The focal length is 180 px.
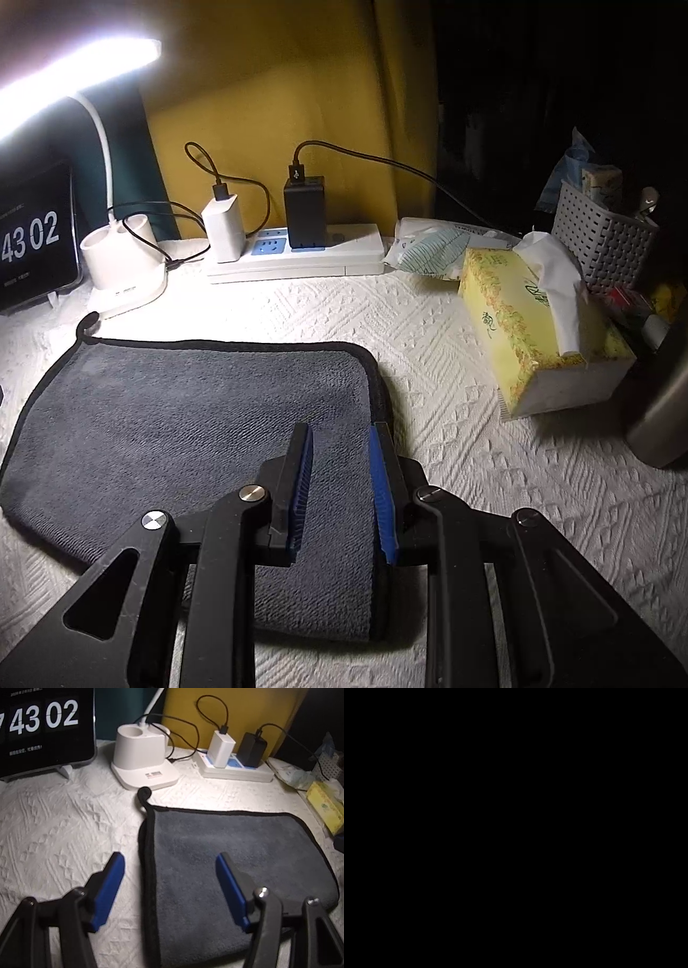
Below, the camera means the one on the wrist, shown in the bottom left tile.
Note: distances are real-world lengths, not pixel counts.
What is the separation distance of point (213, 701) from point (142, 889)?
1.127 ft

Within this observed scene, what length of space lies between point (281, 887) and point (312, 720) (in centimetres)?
47.5

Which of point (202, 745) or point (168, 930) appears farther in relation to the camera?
point (202, 745)

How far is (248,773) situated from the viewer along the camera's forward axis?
0.353m

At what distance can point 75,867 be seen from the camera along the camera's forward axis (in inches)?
6.92

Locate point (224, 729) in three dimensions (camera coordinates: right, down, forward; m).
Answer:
(0.098, -0.179, 0.294)

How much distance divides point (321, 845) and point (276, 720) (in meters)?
0.285

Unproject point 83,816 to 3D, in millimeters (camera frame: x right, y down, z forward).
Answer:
(-115, -14, 218)

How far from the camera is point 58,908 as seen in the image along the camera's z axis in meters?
0.065

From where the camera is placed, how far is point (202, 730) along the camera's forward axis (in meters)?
0.346

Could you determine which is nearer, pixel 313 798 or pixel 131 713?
pixel 131 713

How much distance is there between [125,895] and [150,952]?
6.2 cm

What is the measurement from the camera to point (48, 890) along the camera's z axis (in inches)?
5.89

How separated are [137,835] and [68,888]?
0.104 meters

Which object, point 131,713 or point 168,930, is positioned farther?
point 131,713

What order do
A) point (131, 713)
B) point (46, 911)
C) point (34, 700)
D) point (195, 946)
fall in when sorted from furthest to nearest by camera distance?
point (131, 713)
point (34, 700)
point (195, 946)
point (46, 911)

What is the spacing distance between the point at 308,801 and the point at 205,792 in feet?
0.897

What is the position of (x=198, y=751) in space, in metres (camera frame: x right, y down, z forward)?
(0.056, -0.158, 0.352)

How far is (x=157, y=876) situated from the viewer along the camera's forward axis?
17.4 cm

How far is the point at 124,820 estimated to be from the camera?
0.760 ft

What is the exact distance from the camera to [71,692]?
207 millimetres

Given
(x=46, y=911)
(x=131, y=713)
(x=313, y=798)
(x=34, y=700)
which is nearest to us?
(x=46, y=911)

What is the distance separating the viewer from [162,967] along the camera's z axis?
0.125m
